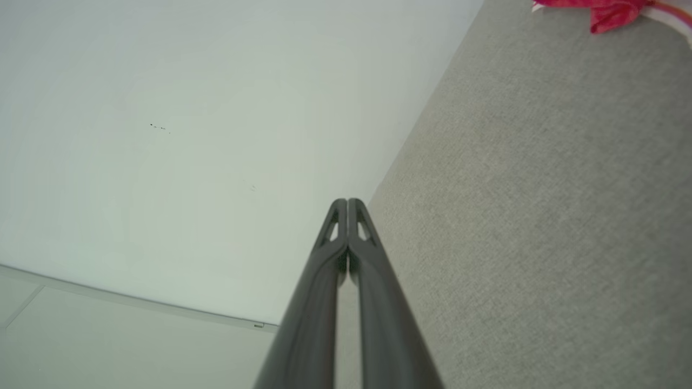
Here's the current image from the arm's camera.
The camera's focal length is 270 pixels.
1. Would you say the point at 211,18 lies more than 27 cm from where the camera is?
Yes.
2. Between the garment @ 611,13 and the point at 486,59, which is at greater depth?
point at 486,59
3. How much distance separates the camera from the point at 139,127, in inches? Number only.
24.8
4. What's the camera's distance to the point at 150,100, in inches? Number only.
23.5
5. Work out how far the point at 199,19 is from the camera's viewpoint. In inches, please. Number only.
20.1
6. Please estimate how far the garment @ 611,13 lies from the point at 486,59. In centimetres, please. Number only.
12.3
